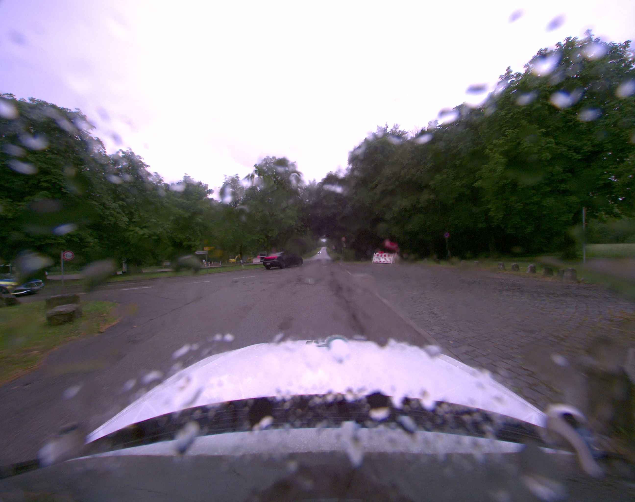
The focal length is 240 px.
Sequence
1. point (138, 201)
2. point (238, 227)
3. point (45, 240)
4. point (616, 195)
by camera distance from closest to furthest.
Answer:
point (616, 195)
point (45, 240)
point (138, 201)
point (238, 227)

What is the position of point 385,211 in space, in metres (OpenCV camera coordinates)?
(8.79, -5.25, 32.96)

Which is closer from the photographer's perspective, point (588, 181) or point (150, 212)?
point (588, 181)

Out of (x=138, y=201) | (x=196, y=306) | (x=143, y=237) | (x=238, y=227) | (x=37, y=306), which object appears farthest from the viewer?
(x=238, y=227)

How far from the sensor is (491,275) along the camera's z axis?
1199 cm

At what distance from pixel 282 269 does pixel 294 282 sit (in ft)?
33.9

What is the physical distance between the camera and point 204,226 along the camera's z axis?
34.2 meters

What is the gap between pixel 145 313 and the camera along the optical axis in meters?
6.94

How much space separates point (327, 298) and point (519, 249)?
36488 mm

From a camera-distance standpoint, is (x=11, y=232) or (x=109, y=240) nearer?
(x=11, y=232)

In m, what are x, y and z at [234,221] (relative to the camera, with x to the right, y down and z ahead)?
(-12.73, -3.99, 34.46)

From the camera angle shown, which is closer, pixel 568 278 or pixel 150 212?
pixel 568 278

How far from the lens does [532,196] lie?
18744 millimetres

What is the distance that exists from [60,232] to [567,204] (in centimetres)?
3976

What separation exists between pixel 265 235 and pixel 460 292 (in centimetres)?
3276

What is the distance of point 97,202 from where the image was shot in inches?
890

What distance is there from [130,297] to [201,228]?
945 inches

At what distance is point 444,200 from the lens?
28.8 m

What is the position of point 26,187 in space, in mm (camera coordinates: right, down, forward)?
(-23551, -4846, 18918)

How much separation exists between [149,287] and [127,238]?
20848 mm

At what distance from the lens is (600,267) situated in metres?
13.5

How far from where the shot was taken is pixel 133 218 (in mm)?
26420

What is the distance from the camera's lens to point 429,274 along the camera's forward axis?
13.4 m
